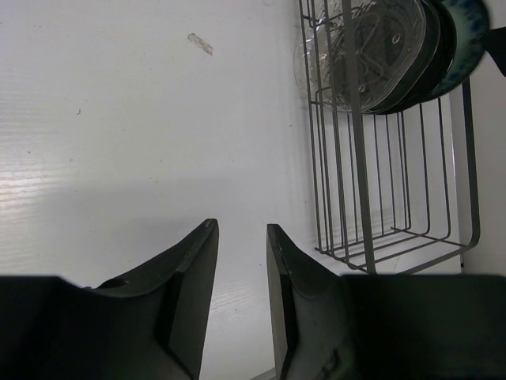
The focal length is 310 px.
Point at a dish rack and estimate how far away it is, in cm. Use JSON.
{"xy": [396, 186], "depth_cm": 51.9}
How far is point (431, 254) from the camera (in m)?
0.585
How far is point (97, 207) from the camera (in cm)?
27.6
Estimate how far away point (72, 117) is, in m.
0.268
